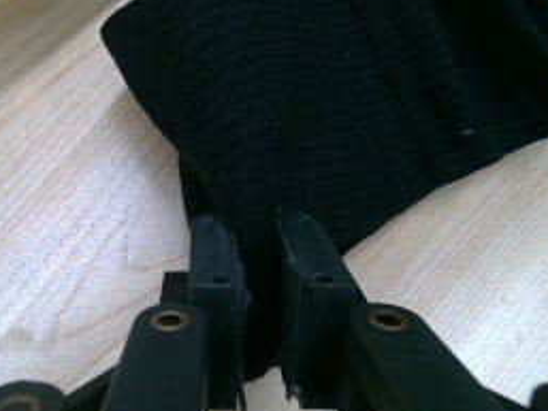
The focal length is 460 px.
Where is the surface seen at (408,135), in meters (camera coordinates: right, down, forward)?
(0.036, -0.019, 0.133)

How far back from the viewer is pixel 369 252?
0.148 meters

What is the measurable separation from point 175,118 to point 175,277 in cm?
3.3

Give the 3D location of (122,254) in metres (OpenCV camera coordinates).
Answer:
(-0.044, 0.014, 0.129)

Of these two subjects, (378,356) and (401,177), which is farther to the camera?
(401,177)

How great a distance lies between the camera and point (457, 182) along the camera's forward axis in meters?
0.161

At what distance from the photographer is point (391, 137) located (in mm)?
130

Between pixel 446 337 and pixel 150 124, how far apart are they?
0.366 feet

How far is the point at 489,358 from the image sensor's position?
0.493ft

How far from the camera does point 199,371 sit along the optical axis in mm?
59

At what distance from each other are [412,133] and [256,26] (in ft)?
0.185

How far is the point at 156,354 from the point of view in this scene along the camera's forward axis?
61 mm

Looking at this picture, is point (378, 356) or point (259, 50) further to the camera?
point (259, 50)

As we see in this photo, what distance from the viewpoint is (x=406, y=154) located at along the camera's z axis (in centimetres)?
13.3

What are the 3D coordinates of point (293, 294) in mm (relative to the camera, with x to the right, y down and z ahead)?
(3, 16, 82)

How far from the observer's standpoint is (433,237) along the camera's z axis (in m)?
0.155

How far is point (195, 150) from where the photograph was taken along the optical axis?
9.4cm

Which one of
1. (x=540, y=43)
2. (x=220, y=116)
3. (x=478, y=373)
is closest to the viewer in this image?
(x=220, y=116)

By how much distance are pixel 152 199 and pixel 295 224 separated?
0.058 meters

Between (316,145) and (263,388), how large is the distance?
7.1 cm

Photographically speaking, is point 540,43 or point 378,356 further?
point 540,43

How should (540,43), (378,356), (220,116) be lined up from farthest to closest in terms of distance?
(540,43) > (220,116) > (378,356)
